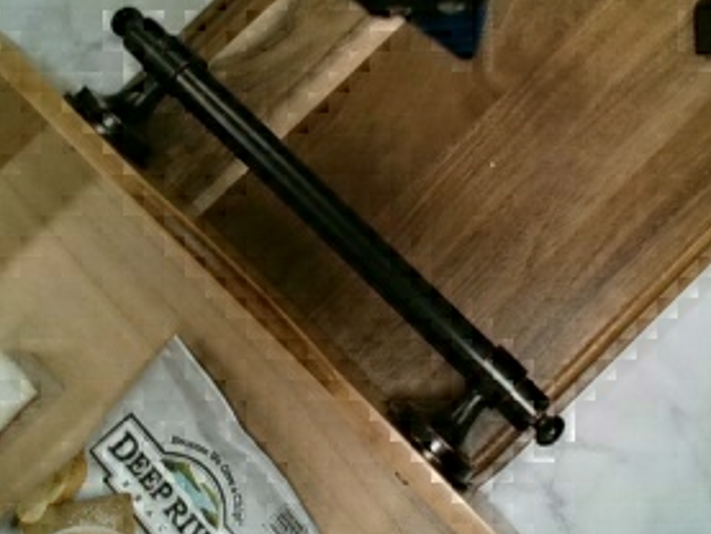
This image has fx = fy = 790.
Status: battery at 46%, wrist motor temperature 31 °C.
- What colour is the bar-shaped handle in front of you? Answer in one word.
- Black
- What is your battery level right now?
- It's at 46%.
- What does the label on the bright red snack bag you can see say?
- The bag is silvery white, not red; its label reads "Deep Riv...".
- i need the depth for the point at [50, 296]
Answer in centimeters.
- About 45.8 cm.
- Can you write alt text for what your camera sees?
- A wooden tray with a dark metal handle sits beside a snack bag on a pale marbled surface.
